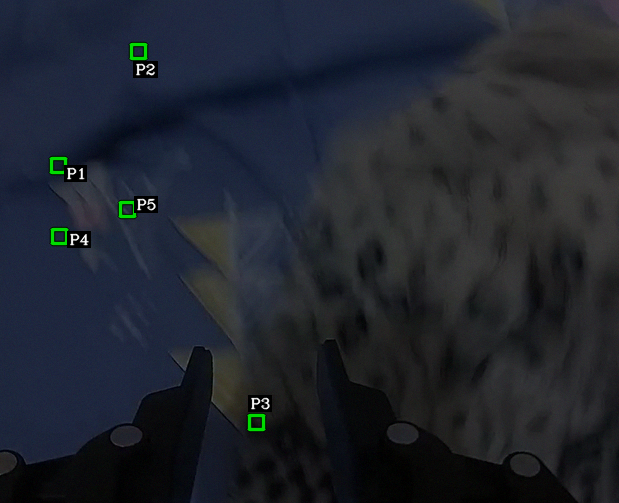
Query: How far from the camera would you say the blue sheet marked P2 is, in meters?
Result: It's 0.26 metres away.
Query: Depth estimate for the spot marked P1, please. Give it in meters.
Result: Around 0.30 metres.
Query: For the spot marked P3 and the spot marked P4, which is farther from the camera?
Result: The spot marked P4 sits farther back.
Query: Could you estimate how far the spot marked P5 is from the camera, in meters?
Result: It's roughly 0.28 metres from the lens.
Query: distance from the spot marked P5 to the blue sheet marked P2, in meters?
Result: About 0.12 metres.
